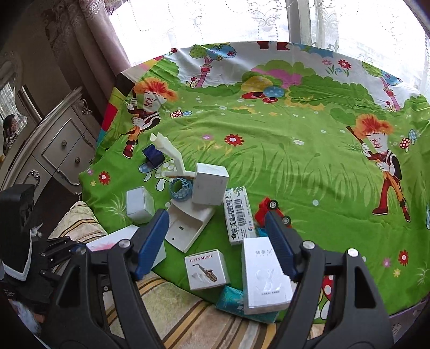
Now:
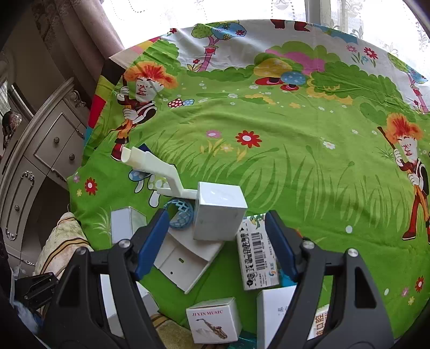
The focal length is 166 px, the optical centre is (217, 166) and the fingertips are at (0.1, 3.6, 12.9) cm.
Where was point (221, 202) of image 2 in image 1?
[212, 172]
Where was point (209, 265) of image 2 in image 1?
[204, 227]
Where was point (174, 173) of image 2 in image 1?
[179, 156]
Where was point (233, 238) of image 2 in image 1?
[220, 203]
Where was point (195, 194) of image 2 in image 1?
[193, 174]
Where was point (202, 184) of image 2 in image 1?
[199, 164]
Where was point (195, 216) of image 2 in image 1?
[193, 188]
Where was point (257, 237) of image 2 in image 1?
[238, 202]
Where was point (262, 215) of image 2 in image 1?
[242, 188]
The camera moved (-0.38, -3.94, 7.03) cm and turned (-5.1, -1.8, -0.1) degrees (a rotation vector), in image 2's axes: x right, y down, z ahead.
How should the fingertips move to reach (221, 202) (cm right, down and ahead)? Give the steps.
Same point in image 1: (212, 172)
Lens distortion: small
Without the rotation = (212, 172) rotated by (5.1, 1.8, 0.1) degrees = (217, 157)
Parallax in y = 157 - 202 = -45 px
Pixels from centre = 157 - 166 = -9 px
Depth = (focal length · move down - pixels from centre · move ahead) / parallax = (166 · (-3.94) - (-9) · 7.03) / (-45) = (-654.04 - (-63.27)) / (-45) = -590.77 / (-45) = 13.1 cm
Right of the camera = (x - centre x) · depth / focal length = (221 - 217) · 13.1 / 166 = 0.3 cm
Down from the camera = (y - centre y) · depth / focal length = (202 - 166) · 13.1 / 166 = 2.8 cm
From the fingertips = (right, down, depth) - fingertips = (0.3, 2.8, 13.1) - (0.1, 3.6, 12.9) = (0.2, -0.8, 0.2) cm
Would closing now pinch that exact spot? yes
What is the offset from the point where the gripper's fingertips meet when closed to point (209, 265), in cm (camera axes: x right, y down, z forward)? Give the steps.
Same point in image 1: (204, 227)
Lens distortion: too large to triangulate
Depth by eye ≈ 15.0 cm
Right of the camera ≈ -0.8 cm
Down from the camera ≈ 10.3 cm
From the fingertips = (right, down, depth) - fingertips = (-0.8, 10.3, 15.0) - (0.1, 3.6, 12.9) = (-0.9, 6.7, 2.1) cm
Would closing now pinch that exact spot? no
